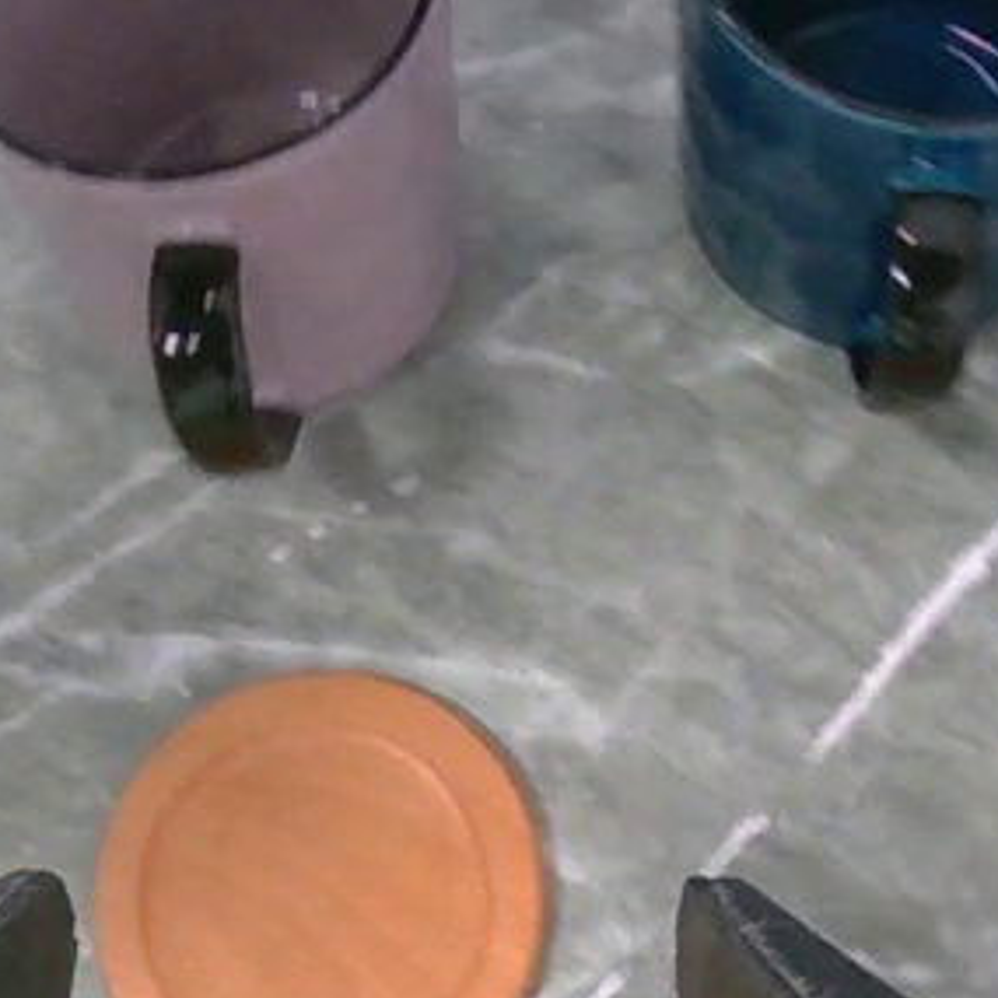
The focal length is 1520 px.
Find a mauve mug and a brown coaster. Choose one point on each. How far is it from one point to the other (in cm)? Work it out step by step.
Mauve mug: pixel (190, 43), depth ≈ 31.0 cm
Brown coaster: pixel (323, 863), depth ≈ 30.0 cm
Offset across the image ≈ 16.9 cm
Depth offset = 31.0 - 30.0 = 1.0 cm
Straight-line distance = √(offset across the image² + depth offset²) = √(16.9² + 1.0²) = 16.9 cm
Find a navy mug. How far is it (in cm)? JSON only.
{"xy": [933, 26], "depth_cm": 31.9}
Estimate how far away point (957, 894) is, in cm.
29.0
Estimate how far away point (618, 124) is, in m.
0.34
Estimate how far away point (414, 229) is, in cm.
28.7
